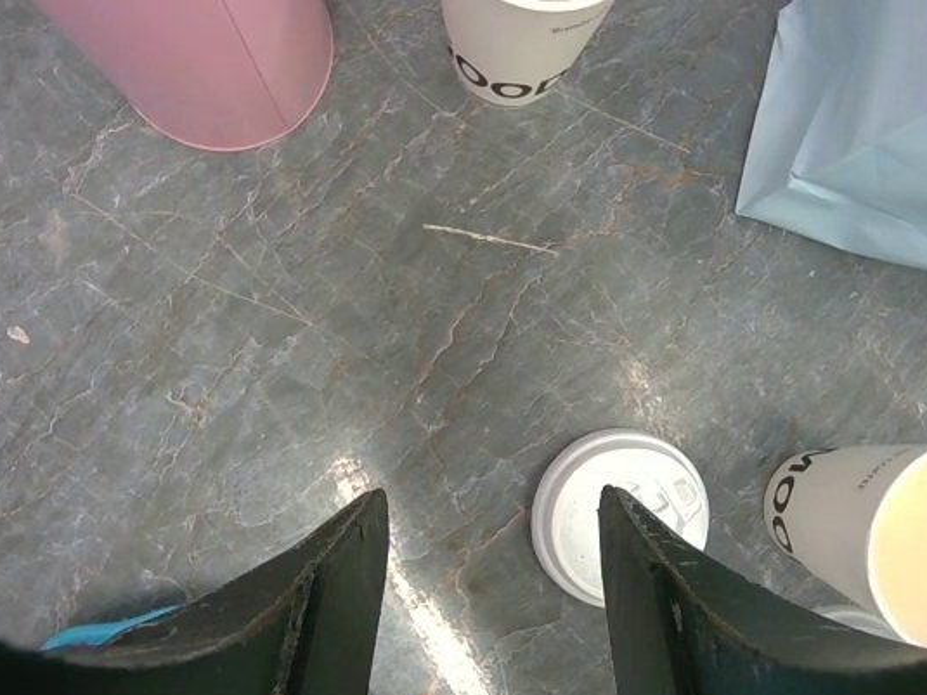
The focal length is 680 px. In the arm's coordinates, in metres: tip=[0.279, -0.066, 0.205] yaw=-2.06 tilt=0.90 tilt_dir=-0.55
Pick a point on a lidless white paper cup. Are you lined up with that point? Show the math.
Lidless white paper cup: at (515, 47)
Going straight down, the gripper lands at: (468, 461)
Error right in the picture ≈ 0.018 m
Error up in the picture ≈ 0.170 m
Picture right, in the arm's axes = (cos(yaw), sin(yaw)) = (cos(-2.06), sin(-2.06)) = (-0.470, -0.883)
Picture up, in the arm's axes = (-sin(yaw), cos(yaw)) = (0.883, -0.470)
Move = error right * picture right + error up * picture up = 0.018 * (-0.470, -0.883) + 0.170 * (0.883, -0.470) = (0.142, -0.096) m
Goal = tip + move = (0.279, -0.066) + (0.142, -0.096) = (0.421, -0.162) m
Length of the move = sqrt(0.142^2 + (-0.096)^2) = 0.171 m
Lined up (within 0.02 m)? 0.171 >= 0.02, so no
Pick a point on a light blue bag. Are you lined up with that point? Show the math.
Light blue bag: at (900, 129)
Going straight down, the gripper lands at: (468, 461)
Error right in the picture ≈ 0.152 m
Error up in the picture ≈ 0.123 m
Picture right, in the arm's axes = (cos(yaw), sin(yaw)) = (cos(-2.06), sin(-2.06)) = (-0.470, -0.883)
Picture up, in the arm's axes = (-sin(yaw), cos(yaw)) = (0.883, -0.470)
Move = error right * picture right + error up * picture up = 0.152 * (-0.470, -0.883) + 0.123 * (0.883, -0.470) = (0.037, -0.192) m
Goal = tip + move = (0.279, -0.066) + (0.037, -0.192) = (0.316, -0.258) m
Length of the move = sqrt(0.037^2 + (-0.192)^2) = 0.196 m
Lined up (within 0.02 m)? 0.196 >= 0.02, so no
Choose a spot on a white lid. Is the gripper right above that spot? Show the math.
White lid: at (631, 460)
Going straight down, the gripper lands at: (468, 461)
Error right in the picture ≈ 0.079 m
Error up in the picture ≈ 0.001 m
Picture right, in the arm's axes = (cos(yaw), sin(yaw)) = (cos(-2.06), sin(-2.06)) = (-0.470, -0.883)
Picture up, in the arm's axes = (-sin(yaw), cos(yaw)) = (0.883, -0.470)
Move = error right * picture right + error up * picture up = 0.079 * (-0.470, -0.883) + 0.001 * (0.883, -0.470) = (-0.036, -0.070) m
Goal = tip + move = (0.279, -0.066) + (-0.036, -0.070) = (0.243, -0.136) m
Length of the move = sqrt((-0.036)^2 + (-0.070)^2) = 0.079 m
Lined up (within 0.02 m)? 0.079 >= 0.02, so no
